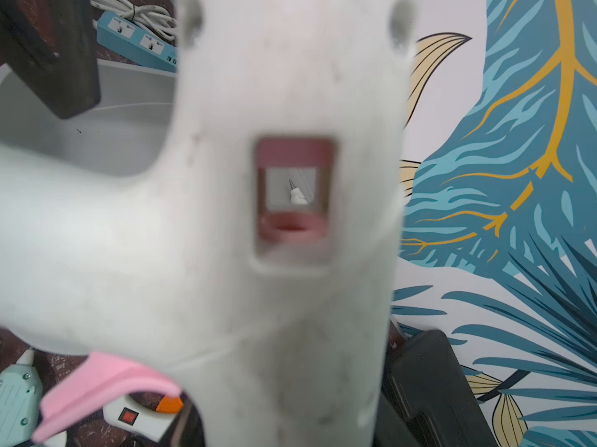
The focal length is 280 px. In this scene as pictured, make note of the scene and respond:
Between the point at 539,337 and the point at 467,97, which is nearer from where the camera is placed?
the point at 467,97

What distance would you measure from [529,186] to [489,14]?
0.703 ft

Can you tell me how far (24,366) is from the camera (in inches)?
9.41

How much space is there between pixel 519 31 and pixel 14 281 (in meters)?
0.492

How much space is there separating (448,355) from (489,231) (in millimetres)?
223

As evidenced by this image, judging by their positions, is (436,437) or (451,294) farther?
(451,294)

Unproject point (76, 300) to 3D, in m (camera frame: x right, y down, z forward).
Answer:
(-0.041, 0.013, 0.048)

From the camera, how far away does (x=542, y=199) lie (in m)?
0.395

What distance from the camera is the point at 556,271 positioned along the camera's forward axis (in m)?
0.415

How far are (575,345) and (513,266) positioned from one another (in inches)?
5.32

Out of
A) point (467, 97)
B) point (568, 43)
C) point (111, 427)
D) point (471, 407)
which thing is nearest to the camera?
point (111, 427)

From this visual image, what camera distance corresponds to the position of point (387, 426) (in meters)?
0.071

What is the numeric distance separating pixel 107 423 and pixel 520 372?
0.617m

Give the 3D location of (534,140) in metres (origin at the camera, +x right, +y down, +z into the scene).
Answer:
(0.304, -0.100, 0.379)

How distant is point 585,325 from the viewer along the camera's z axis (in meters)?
0.417

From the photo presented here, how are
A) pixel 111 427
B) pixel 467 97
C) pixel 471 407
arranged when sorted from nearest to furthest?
pixel 111 427 → pixel 467 97 → pixel 471 407

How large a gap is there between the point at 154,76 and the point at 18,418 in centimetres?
38.0

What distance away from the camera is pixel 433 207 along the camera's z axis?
0.482 meters

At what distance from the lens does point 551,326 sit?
0.442 m

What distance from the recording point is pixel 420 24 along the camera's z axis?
402 millimetres

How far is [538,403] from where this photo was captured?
0.494 m

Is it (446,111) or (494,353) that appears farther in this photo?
(494,353)

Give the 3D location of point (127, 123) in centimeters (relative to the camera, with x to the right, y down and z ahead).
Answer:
(-25.9, -14.0, 40.7)
